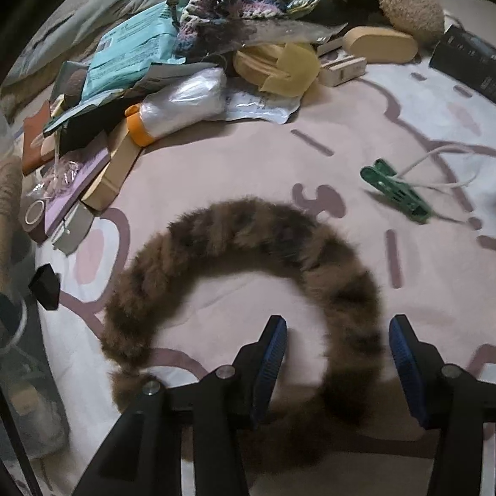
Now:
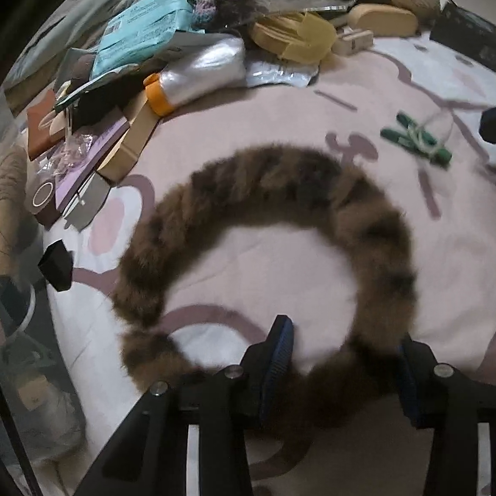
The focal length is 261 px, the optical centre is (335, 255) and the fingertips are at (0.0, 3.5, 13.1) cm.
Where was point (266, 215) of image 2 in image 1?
[243, 265]
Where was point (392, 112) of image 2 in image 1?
[369, 158]
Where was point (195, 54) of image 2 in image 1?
[173, 86]
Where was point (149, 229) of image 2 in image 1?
[132, 279]
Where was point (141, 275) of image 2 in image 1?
[127, 322]
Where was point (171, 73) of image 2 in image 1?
[150, 105]
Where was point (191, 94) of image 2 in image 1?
[170, 127]
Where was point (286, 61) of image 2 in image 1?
[267, 93]
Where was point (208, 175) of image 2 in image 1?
[185, 227]
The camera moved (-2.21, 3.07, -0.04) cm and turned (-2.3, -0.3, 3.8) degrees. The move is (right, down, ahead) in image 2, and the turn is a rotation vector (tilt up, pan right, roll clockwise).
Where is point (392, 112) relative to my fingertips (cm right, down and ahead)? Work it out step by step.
Match in image 1: (369, 158)
Lens distortion: too large to triangulate
Depth by eye ~ 17.5 cm
Right of the camera ~ 4.3 cm
Down from the camera ~ -10.9 cm
Offset = (right, down, depth) - fingertips = (4.3, -10.9, 17.5) - (0.0, 3.5, 13.1) = (4.3, -14.4, 4.4) cm
Between the fingers? no
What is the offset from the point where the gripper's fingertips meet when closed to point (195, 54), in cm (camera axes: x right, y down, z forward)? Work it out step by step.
Match in image 1: (173, 86)
Lens distortion: too large to triangulate
Depth by eye ~ 13.7 cm
Right of the camera ~ -11.2 cm
Down from the camera ~ -16.0 cm
Offset = (right, down, depth) - fingertips = (-11.2, -16.0, 13.7) - (0.0, 3.5, 13.1) = (-11.2, -19.5, 0.6) cm
Between the fingers? no
